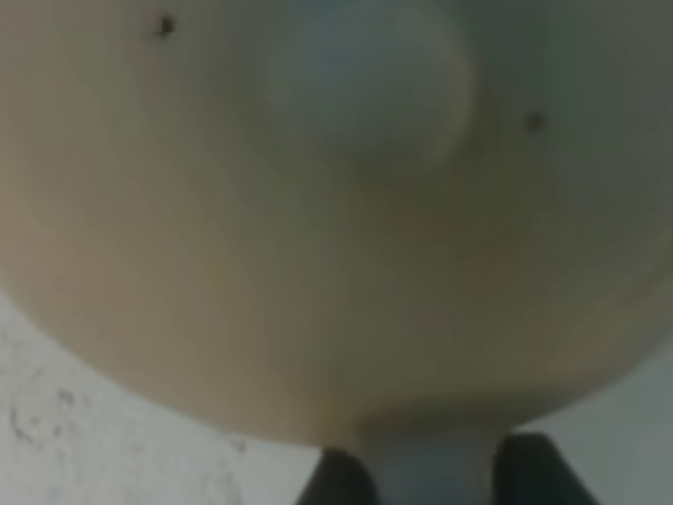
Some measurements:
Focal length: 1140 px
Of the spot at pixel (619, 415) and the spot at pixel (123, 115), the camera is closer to the spot at pixel (123, 115).
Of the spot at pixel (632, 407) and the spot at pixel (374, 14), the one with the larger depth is the spot at pixel (632, 407).
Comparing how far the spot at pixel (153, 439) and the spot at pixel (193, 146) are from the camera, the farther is the spot at pixel (153, 439).
